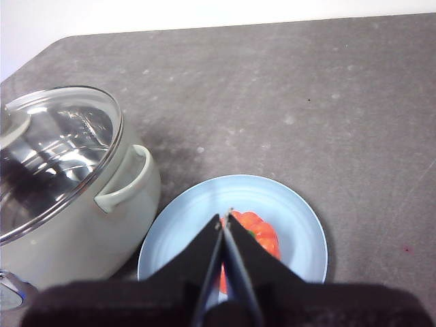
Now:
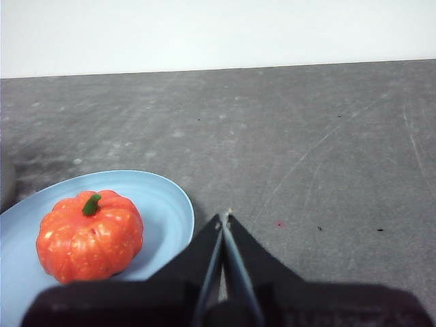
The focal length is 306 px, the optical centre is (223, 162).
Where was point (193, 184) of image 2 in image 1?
[313, 189]
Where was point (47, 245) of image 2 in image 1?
hidden
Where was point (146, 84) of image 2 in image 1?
[246, 45]
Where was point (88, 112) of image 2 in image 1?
[196, 84]
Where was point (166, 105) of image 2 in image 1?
[272, 77]
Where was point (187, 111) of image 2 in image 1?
[295, 87]
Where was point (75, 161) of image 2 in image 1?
[198, 149]
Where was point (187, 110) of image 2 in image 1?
[295, 86]
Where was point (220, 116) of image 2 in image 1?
[332, 96]
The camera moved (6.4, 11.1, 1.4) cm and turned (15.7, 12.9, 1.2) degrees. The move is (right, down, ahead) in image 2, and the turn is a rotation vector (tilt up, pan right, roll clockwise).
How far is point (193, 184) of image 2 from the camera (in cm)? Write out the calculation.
In image 1: (313, 189)
Lens distortion: small
With the camera's turn undone = (313, 189) rotated by (-15.7, -12.9, -1.2) degrees = (246, 274)
Shift in y = 274 - 184 = 90 px
Pixels from centre = 274 - 162 = 112 px
Depth = (focal length × move down - pixels from centre × move ahead) / shift = (306 × 11.1 - 112 × 1.4) / 90 = (3396.6 - 156.8) / 90 = 3239.8 / 90 = 36.0 cm
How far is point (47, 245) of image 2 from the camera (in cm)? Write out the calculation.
In image 1: hidden, so can't triangulate
Estimated depth ≈ 22.6 cm
